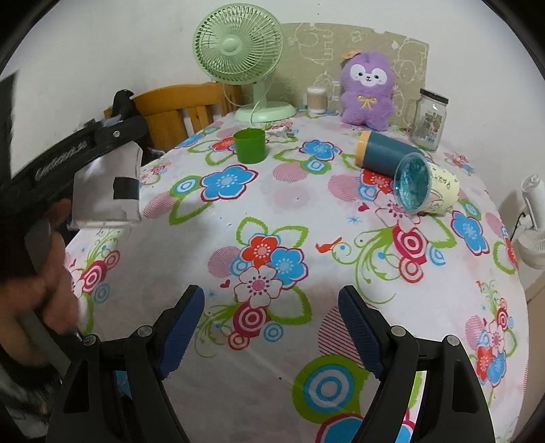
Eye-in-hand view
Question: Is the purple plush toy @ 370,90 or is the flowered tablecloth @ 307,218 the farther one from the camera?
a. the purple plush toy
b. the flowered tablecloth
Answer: a.

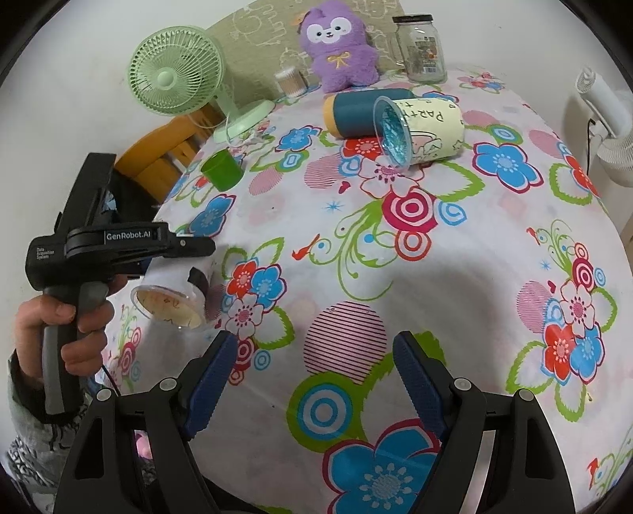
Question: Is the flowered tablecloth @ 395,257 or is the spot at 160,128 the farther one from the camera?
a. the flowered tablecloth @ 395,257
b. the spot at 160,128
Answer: b.

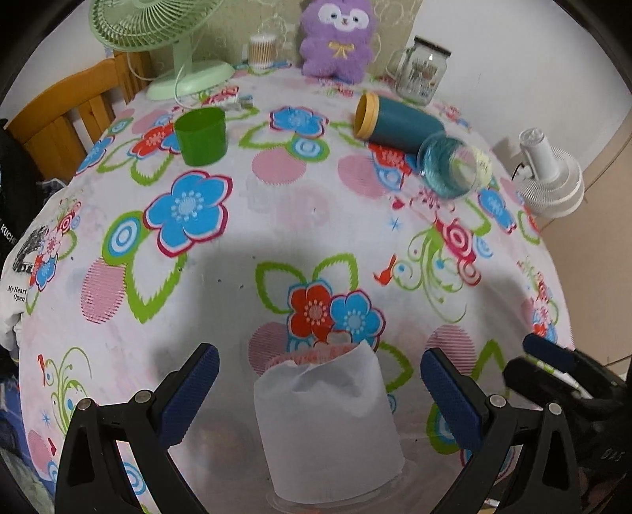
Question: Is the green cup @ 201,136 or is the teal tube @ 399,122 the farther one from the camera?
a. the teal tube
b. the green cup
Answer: a.

